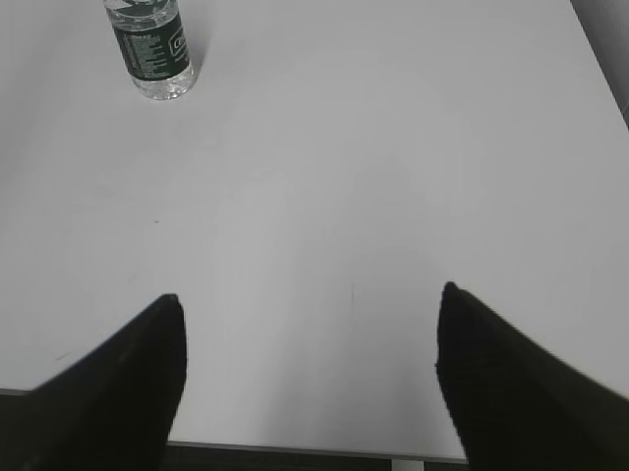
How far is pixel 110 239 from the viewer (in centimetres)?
39.4

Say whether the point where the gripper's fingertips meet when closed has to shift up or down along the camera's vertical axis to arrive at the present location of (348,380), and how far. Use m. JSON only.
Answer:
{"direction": "down", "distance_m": 0.086}

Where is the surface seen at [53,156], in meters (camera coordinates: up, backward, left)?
(0.056, -0.444, 0.241)

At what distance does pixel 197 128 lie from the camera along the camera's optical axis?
1.542 ft

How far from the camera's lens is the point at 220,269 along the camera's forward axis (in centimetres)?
38.1

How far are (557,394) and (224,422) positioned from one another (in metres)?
0.28

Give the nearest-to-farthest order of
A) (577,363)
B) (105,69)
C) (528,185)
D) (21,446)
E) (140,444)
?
(21,446)
(140,444)
(577,363)
(528,185)
(105,69)

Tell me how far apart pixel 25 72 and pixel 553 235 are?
0.54 meters

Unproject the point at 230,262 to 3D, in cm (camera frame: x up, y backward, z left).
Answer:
(-3.6, -38.4, 6.9)

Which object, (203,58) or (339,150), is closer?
(339,150)

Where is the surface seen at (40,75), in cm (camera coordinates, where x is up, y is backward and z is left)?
(15.0, -50.8, 28.9)

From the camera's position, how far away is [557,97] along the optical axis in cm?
50.6

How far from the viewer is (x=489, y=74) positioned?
526 millimetres

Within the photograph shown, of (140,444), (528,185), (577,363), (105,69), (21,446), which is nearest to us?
(21,446)

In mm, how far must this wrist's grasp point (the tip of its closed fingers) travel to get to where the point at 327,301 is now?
248

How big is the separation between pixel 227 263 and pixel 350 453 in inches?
6.49

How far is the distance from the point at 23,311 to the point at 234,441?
185 millimetres

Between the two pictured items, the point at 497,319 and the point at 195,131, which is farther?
the point at 195,131

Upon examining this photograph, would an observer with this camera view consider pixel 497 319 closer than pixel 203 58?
Yes

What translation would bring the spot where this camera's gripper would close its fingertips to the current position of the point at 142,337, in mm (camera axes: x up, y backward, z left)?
(2, 27, 33)

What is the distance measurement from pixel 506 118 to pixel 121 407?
480mm

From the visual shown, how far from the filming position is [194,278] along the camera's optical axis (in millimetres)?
376

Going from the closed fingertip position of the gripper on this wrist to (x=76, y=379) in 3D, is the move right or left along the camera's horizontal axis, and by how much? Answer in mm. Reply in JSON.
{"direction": "left", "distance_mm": 39}

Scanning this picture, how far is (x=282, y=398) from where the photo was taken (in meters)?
0.33

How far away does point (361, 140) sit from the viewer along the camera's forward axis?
465 millimetres

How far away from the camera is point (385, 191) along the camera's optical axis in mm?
429

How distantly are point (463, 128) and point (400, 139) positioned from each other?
66mm
